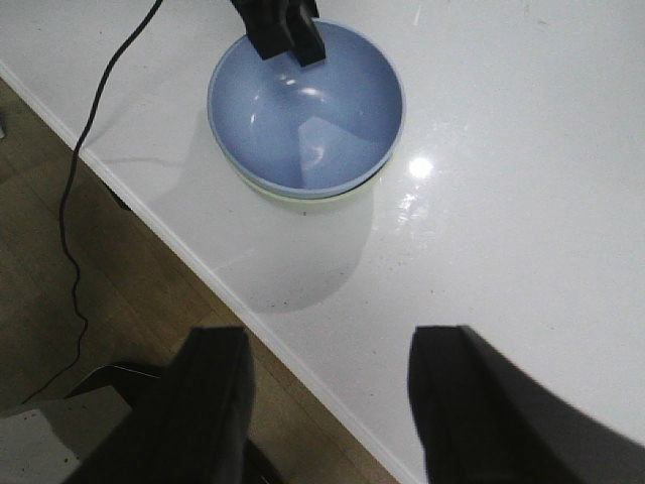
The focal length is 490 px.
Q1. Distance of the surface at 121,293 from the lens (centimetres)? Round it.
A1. Roughly 112 cm from the viewpoint.

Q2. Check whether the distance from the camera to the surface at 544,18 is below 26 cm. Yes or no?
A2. No

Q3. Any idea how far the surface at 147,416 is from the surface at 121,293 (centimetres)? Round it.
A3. Roughly 112 cm.

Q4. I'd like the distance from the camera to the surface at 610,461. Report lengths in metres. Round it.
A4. The depth is 0.06 m.

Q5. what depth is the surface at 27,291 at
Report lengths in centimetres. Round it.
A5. The depth is 112 cm.

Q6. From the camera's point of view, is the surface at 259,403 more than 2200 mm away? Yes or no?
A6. No

